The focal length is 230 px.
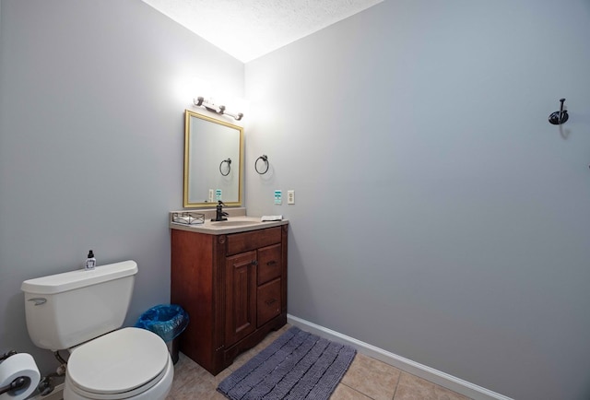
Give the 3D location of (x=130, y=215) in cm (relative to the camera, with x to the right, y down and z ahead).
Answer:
(-110, 10, 156)

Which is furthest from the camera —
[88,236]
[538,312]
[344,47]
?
[344,47]

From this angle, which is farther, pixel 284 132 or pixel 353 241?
pixel 284 132

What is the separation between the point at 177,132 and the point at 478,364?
2.46 metres

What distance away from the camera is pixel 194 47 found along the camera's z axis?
1917 mm

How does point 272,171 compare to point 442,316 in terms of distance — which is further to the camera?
point 272,171

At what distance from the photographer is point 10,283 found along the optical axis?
45.3 inches

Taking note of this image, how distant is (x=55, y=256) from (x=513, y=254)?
2449mm

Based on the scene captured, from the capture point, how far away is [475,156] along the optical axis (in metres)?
1.30

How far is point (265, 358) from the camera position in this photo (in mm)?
1597

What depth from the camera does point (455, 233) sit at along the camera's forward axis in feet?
4.47

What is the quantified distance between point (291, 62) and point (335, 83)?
1.66ft

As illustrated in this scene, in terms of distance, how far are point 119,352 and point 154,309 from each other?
1.91 feet

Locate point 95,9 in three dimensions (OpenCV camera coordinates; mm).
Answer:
(-1207, -1152, 1411)

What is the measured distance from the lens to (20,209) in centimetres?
117

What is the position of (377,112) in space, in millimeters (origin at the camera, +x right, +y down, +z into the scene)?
(571, -602, 1613)

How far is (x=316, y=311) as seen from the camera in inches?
74.5

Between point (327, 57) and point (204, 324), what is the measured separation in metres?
2.12

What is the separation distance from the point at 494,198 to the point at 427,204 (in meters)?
0.32

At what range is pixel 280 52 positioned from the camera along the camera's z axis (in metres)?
2.09

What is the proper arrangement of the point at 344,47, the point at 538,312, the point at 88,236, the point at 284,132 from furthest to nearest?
the point at 284,132, the point at 344,47, the point at 88,236, the point at 538,312

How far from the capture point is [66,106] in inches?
51.5

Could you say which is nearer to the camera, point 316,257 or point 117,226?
point 117,226
